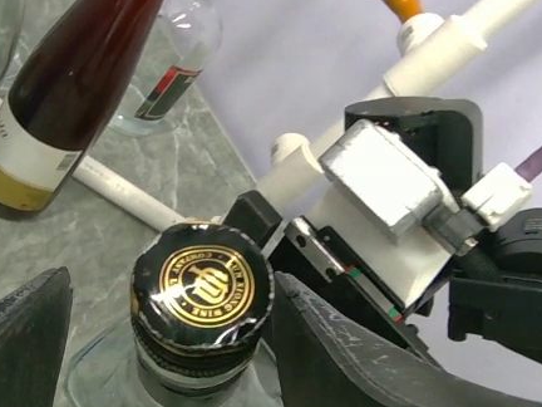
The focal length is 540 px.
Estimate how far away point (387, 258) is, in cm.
23.3
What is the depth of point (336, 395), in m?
0.082
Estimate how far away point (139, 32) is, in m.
0.347
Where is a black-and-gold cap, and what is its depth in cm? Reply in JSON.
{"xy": [203, 271], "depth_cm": 11.0}
